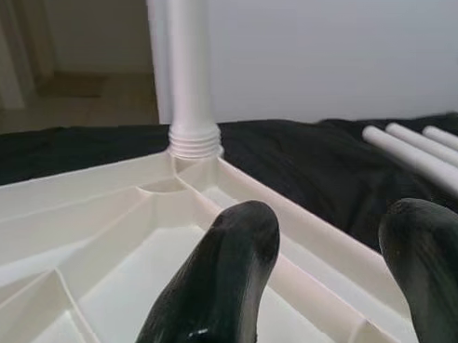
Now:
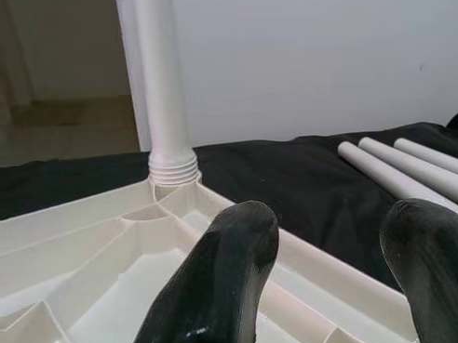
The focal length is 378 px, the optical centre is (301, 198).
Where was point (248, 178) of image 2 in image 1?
[270, 157]
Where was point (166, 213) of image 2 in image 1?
[185, 186]
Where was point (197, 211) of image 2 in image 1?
[218, 187]
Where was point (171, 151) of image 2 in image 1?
[193, 123]
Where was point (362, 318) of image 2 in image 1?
[390, 311]
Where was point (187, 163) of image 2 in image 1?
[209, 136]
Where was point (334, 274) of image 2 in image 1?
[362, 262]
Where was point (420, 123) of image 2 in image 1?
[451, 112]
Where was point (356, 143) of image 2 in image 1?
[383, 128]
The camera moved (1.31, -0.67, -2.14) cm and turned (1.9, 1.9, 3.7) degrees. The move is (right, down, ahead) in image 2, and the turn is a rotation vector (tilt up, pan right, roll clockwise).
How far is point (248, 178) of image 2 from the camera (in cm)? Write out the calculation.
Same point in image 1: (270, 157)
Lens distortion: small
Without the rotation = (270, 157) rotated by (-1.9, -1.9, -3.7) degrees = (255, 172)
Disparity in x = 255 − 248 = 7 px, too small to triangulate
Depth by eye ≈ 52.0 cm
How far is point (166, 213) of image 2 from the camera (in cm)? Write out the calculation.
Same point in image 1: (185, 186)
Lens distortion: small
Without the rotation = (185, 186) rotated by (-1.9, -1.9, -3.7) degrees = (171, 206)
Disparity in y = 206 − 213 = -7 px, too small to triangulate
Depth by eye ≈ 36.1 cm
